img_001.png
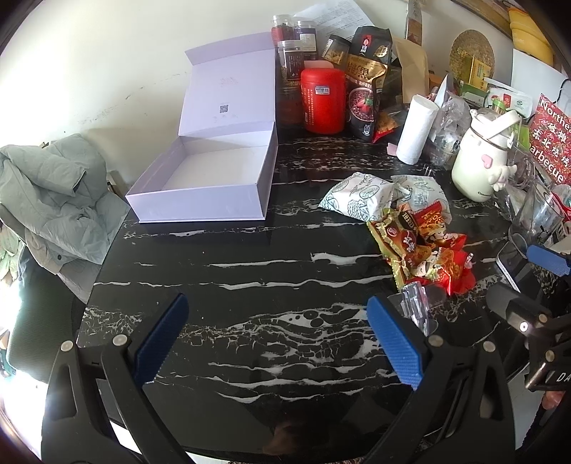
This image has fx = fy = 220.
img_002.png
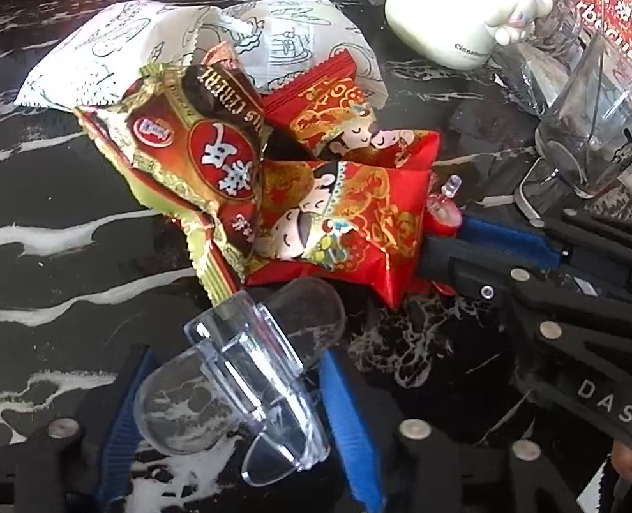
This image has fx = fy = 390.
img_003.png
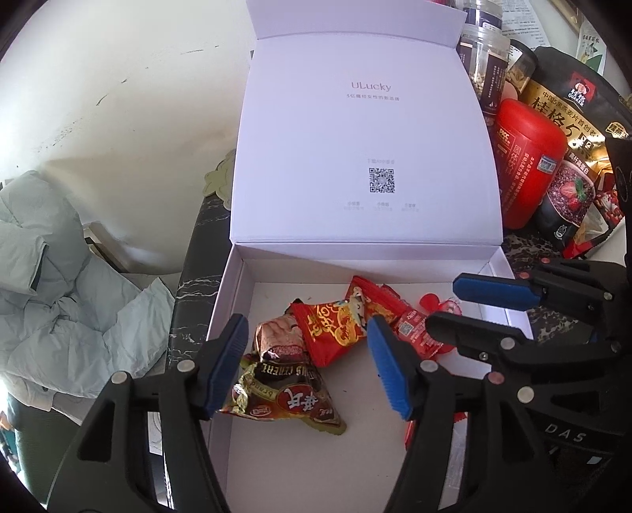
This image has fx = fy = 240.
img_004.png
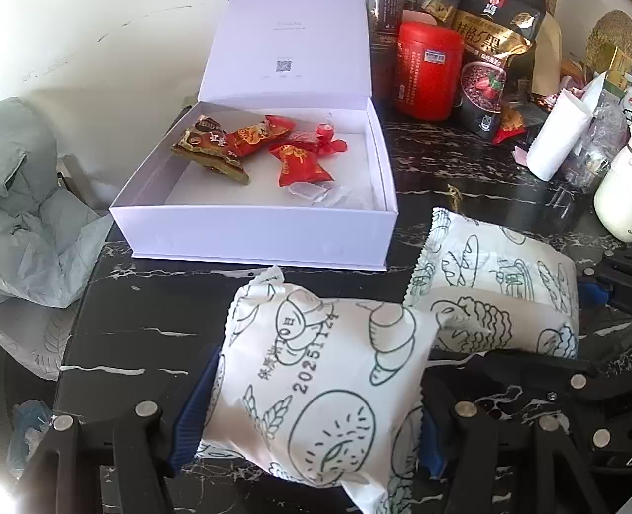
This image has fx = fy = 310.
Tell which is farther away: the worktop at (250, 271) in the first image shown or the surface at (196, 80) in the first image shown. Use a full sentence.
Ranking the worktop at (250, 271) in the first image shown and the surface at (196, 80) in the first image shown by depth, the farther comes out as the surface at (196, 80) in the first image shown.
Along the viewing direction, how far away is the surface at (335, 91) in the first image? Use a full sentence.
The depth of the surface at (335, 91) in the first image is 395 millimeters.
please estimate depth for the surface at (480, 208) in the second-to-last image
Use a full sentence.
Seen from the camera, the surface at (480, 208) in the second-to-last image lies at a depth of 160 millimeters.
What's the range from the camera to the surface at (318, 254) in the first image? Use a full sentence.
In camera coordinates, the surface at (318, 254) in the first image has a depth of 252 millimeters.
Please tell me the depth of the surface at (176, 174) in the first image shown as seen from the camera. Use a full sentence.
From the look of it, the surface at (176, 174) in the first image shown is 416 millimeters from the camera.
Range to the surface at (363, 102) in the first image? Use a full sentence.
Measured from the camera, the surface at (363, 102) in the first image is 393 millimeters away.
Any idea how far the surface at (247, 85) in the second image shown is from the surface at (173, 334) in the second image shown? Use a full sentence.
The distance of the surface at (247, 85) in the second image shown from the surface at (173, 334) in the second image shown is about 87 millimeters.
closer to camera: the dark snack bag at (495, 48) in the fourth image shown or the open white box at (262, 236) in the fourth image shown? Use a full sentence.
Between the open white box at (262, 236) in the fourth image shown and the dark snack bag at (495, 48) in the fourth image shown, the nearer to the camera turns out to be the open white box.
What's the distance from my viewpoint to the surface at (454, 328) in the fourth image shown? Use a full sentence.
The camera depth at the surface at (454, 328) in the fourth image shown is 110 millimeters.
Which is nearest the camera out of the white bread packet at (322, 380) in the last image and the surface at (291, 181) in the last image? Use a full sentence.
Between the white bread packet at (322, 380) in the last image and the surface at (291, 181) in the last image, the lens is nearest to the white bread packet at (322, 380) in the last image.
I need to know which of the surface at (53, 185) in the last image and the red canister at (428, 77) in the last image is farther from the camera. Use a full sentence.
As for the surface at (53, 185) in the last image and the red canister at (428, 77) in the last image, the farther away is the surface at (53, 185) in the last image.
